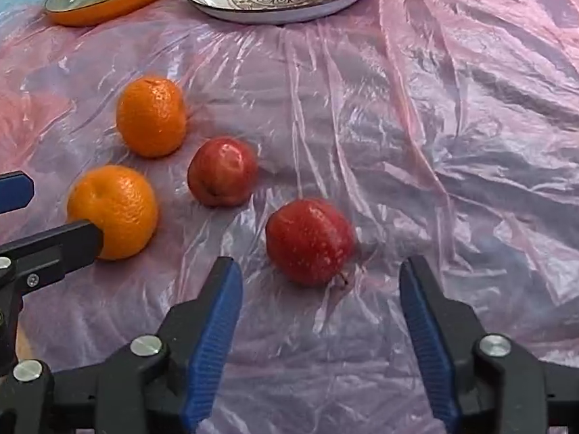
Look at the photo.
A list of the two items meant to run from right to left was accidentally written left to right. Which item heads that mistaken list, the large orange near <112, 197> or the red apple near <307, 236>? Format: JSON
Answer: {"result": "the large orange"}
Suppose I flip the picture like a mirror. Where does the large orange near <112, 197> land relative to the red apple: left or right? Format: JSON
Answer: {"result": "right"}
